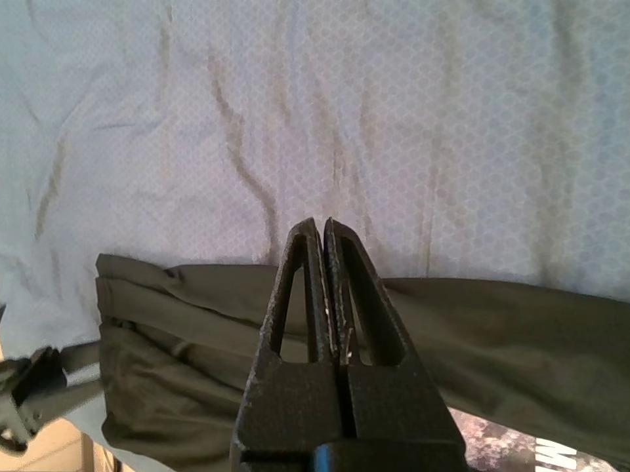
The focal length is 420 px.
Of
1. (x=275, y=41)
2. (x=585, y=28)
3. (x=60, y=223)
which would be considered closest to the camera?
(x=585, y=28)

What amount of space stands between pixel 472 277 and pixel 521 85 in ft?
0.38

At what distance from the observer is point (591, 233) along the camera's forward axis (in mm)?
238

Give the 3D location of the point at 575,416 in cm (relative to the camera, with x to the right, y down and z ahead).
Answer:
(14.3, 10.0, 24.3)

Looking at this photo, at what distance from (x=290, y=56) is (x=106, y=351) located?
35.1 cm

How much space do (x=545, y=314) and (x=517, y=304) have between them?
15 mm

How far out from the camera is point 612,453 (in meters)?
0.23

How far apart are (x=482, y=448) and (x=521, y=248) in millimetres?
128

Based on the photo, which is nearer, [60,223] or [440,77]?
[440,77]

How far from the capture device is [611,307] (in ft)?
0.77

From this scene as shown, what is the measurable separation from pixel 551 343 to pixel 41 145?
580 mm

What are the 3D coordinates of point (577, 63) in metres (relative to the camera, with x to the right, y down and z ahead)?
(0.141, -0.093, 0.239)

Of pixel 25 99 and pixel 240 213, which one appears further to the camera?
pixel 25 99

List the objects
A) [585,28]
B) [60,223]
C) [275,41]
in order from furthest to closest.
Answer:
[60,223]
[275,41]
[585,28]

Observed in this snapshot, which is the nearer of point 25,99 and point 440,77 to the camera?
point 440,77

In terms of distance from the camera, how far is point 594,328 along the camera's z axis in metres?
0.24

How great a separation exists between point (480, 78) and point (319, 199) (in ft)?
0.43

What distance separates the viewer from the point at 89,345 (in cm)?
45.4

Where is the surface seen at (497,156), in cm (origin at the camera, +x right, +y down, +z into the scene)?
(10.8, -4.8, 26.2)

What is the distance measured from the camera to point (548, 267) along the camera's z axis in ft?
0.82

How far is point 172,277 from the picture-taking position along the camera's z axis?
0.40 meters

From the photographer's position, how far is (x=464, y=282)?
273mm

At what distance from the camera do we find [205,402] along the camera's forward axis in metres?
0.37
